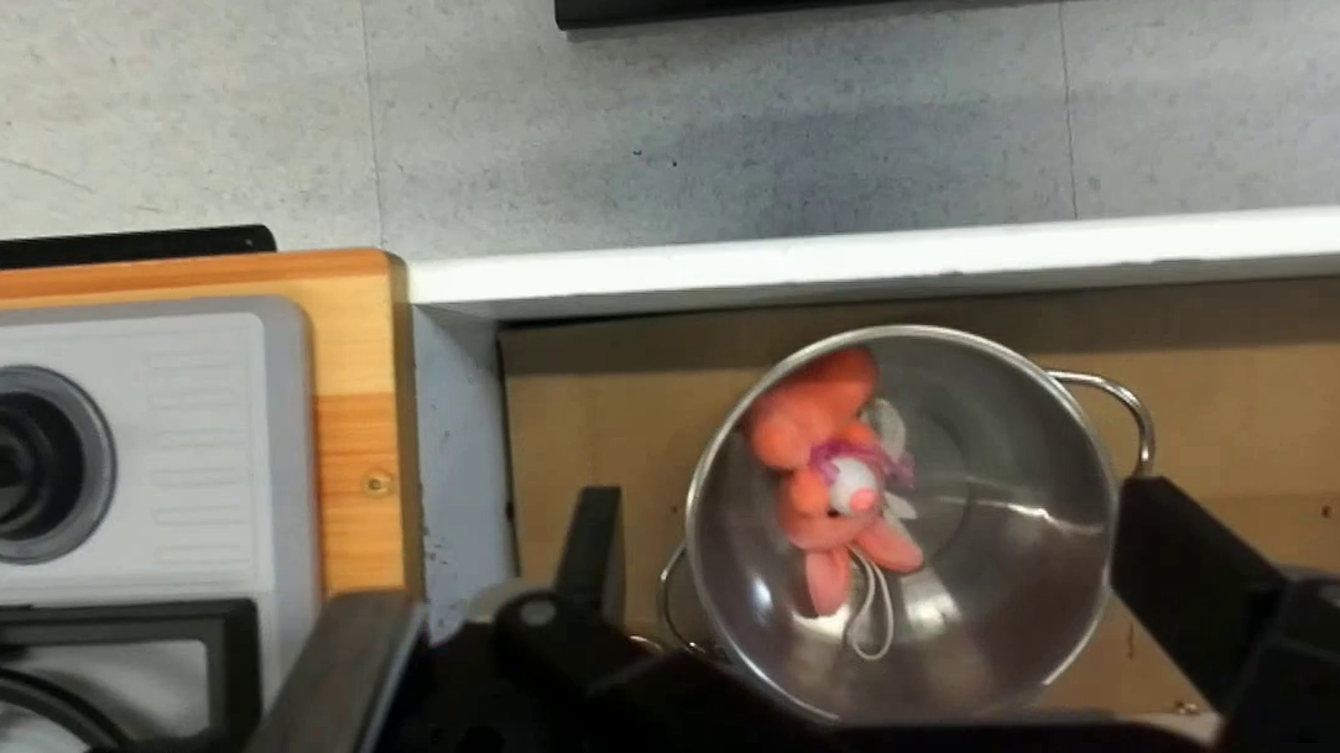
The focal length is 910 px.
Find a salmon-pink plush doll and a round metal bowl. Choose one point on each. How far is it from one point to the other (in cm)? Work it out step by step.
Salmon-pink plush doll: pixel (809, 439), depth ≈ 27.8 cm
Round metal bowl: pixel (997, 610), depth ≈ 28.8 cm
Gap across the image ≈ 8.2 cm
Depth gap = 28.8 - 27.8 = 1.0 cm
Distance = sqrt(gap across the image^2 + depth gap^2) = sqrt(8.2^2 + 1.0^2) = 8.3 cm
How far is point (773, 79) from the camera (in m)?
0.793
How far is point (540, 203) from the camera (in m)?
0.814
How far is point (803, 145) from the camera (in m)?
0.793
